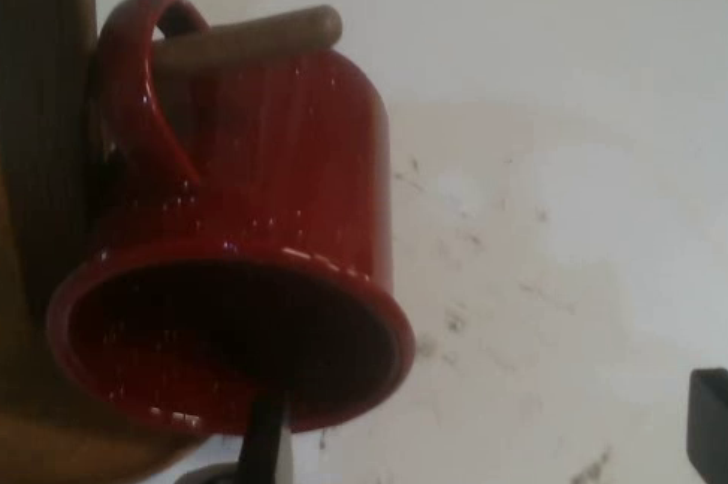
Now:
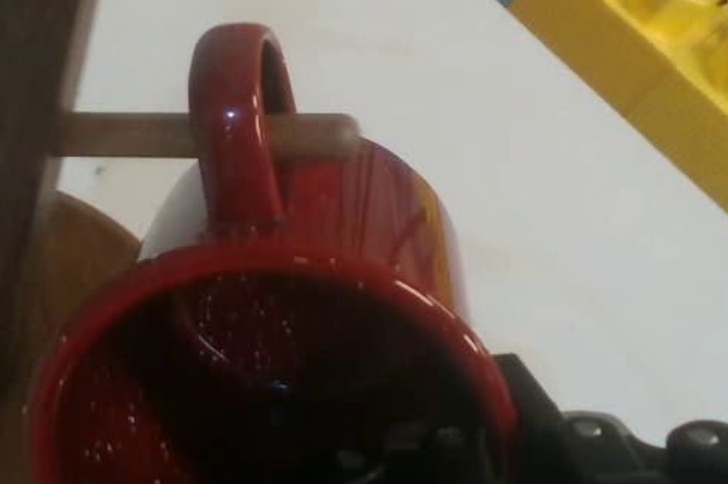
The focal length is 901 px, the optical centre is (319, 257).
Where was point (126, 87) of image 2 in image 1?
hidden
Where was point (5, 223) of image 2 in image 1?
[64, 159]
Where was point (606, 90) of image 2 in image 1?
out of view
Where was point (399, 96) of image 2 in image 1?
out of view
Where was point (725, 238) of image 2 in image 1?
out of view
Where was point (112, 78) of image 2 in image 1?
hidden
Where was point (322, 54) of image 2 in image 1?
out of view
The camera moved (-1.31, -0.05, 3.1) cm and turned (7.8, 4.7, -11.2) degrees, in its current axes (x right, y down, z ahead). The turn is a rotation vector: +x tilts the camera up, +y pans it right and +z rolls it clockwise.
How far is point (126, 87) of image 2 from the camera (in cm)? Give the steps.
Match in image 1: hidden, so can't triangulate
Depth by eye ≈ 39.0 cm
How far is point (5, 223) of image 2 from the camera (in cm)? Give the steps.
Match in image 1: (64, 159)
Lens distortion: small
With the camera's turn undone = (64, 159) rotated by (-7.8, -4.7, 11.2) degrees = (-2, 225)
Shift in x = -2 - 5 = -7 px, too small to triangulate
Depth by eye ≈ 19.8 cm
